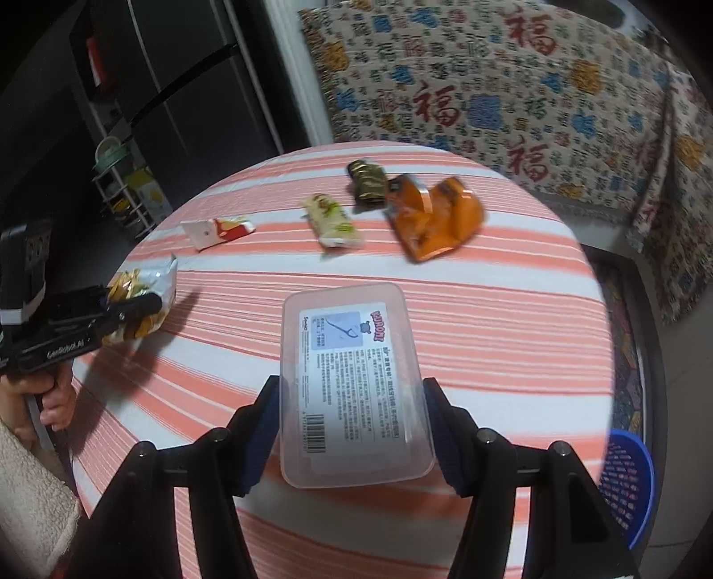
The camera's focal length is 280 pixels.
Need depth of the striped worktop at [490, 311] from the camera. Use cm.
The striped worktop at [490, 311] sits 18.5 centimetres from the camera.

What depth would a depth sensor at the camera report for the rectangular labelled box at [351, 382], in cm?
The range from the camera to the rectangular labelled box at [351, 382] is 10.4 centimetres.

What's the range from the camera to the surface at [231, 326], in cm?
From the look of it, the surface at [231, 326] is 22.4 centimetres from the camera.

